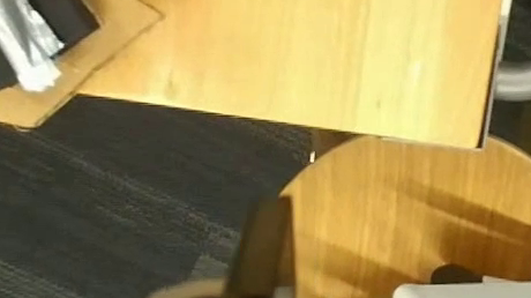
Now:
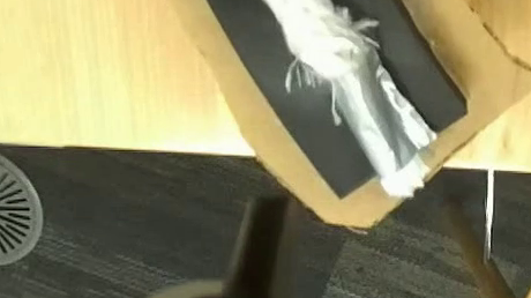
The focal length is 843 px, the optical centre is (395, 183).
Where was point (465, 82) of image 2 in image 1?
[101, 13]
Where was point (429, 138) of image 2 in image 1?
[57, 46]
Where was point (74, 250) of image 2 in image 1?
out of view
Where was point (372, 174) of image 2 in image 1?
[11, 71]
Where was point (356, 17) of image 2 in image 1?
out of view
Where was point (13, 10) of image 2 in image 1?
out of view
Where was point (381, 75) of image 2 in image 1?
out of view
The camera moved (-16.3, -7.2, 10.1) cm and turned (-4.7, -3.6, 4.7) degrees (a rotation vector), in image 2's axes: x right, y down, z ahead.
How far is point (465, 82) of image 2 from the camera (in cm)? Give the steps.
In image 1: (101, 13)
Lens distortion: small
Without the rotation = (101, 13) rotated by (4.7, 3.6, -4.7) degrees = (139, -33)
Shift in x = 139 - 465 = -326 px
Pixels from centre = 139 - 395 = -256 px
Depth = (focal length * move right - pixels from centre * move ahead) / shift = (843 * (-16.3) - (-256) * 10.1) / (-326) = (-13740.9 - (-2585.6)) / (-326) = -11155.3 / (-326) = 34.2 cm
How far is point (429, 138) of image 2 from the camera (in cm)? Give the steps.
In image 1: (57, 46)
Lens distortion: small
Without the rotation = (57, 46) rotated by (4.7, 3.6, -4.7) degrees = (100, 4)
Shift in x = 100 - 429 = -329 px
Pixels from centre = 100 - 395 = -295 px
Depth = (focal length * move right - pixels from centre * move ahead) / shift = (843 * (-16.3) - (-295) * 10.1) / (-329) = (-13740.9 - (-2979.5)) / (-329) = -10761.4 / (-329) = 32.7 cm
